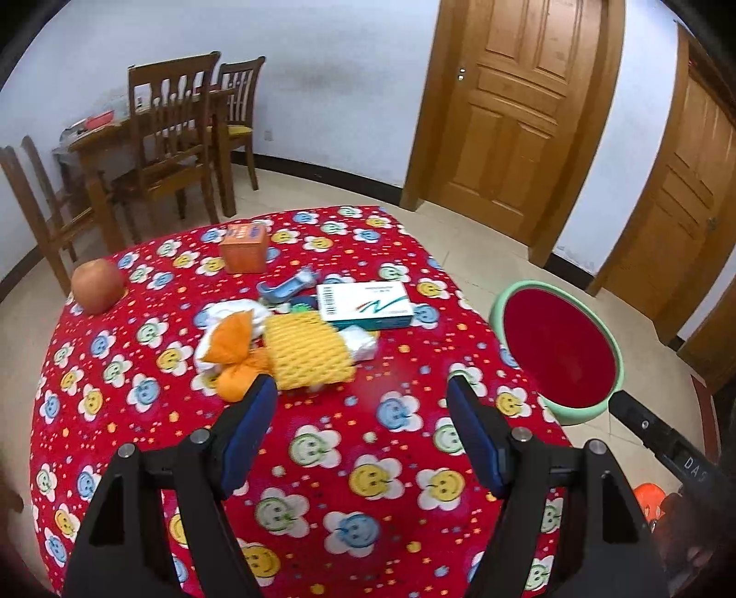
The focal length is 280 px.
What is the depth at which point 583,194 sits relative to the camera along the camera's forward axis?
1094mm

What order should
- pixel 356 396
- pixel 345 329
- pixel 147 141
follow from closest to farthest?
1. pixel 356 396
2. pixel 345 329
3. pixel 147 141

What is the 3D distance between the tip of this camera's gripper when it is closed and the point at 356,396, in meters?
0.10

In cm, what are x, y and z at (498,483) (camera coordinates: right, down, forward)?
(3.7, 4.9, 6.0)

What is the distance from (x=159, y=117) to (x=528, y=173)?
1889mm

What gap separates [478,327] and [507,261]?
4.518ft

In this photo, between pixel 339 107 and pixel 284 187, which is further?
pixel 284 187

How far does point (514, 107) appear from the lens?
116.2 centimetres

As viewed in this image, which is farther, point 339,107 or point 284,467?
point 339,107

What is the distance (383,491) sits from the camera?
17.0 centimetres

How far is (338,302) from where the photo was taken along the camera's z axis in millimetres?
268

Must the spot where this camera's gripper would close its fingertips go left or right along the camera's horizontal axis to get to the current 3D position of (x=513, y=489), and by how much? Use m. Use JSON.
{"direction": "right", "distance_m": 0.037}

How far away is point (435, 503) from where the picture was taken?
0.17 m

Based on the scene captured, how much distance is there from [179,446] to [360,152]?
1.83 m

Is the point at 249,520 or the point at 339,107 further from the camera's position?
the point at 339,107

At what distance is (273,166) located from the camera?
1921 mm

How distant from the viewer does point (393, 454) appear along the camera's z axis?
0.19 meters

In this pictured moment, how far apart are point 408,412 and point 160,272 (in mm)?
343

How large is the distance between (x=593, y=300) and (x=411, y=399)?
1772 millimetres

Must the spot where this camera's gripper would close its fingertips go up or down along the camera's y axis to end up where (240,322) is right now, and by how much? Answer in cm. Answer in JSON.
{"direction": "up", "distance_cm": 2.1}

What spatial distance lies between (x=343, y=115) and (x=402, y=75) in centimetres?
46.2

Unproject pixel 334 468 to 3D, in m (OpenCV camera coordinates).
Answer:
(-0.022, 0.117, 0.178)

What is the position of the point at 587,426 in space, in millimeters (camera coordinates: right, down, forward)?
(864, 475, 771)

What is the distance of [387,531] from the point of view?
0.15 metres

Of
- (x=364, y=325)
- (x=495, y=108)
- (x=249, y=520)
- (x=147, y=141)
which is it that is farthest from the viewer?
(x=495, y=108)

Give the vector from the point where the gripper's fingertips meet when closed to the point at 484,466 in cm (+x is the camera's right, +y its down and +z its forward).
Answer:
(3.6, 1.4, -6.1)

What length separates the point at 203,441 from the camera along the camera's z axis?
6.5cm
